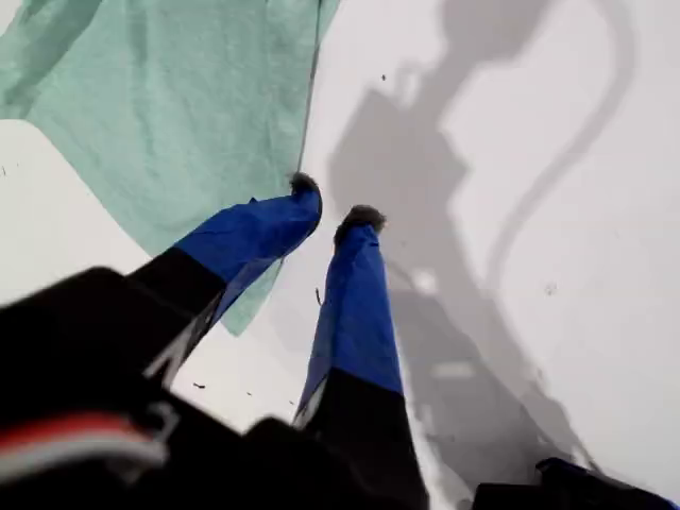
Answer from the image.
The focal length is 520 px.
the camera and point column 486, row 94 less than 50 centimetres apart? yep
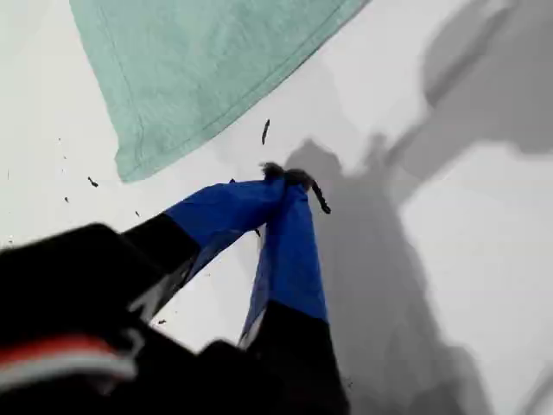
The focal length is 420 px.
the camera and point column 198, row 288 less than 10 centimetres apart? nope
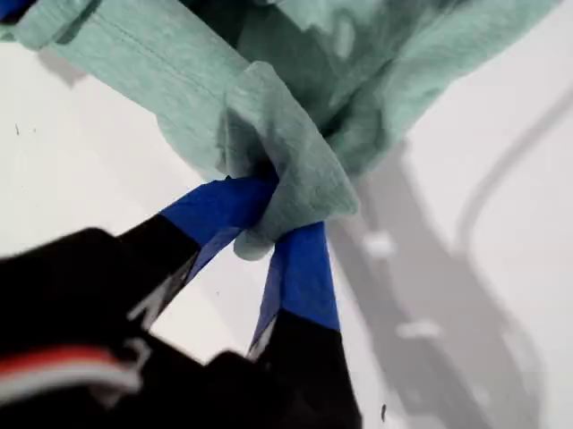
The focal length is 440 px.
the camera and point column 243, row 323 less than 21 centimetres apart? nope
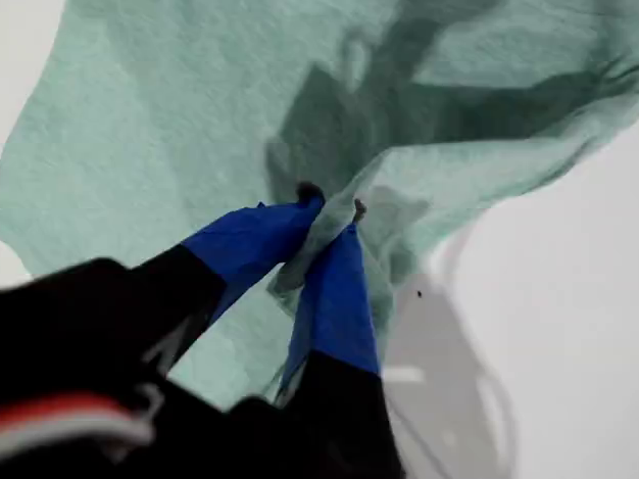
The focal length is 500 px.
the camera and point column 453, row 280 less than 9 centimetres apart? nope
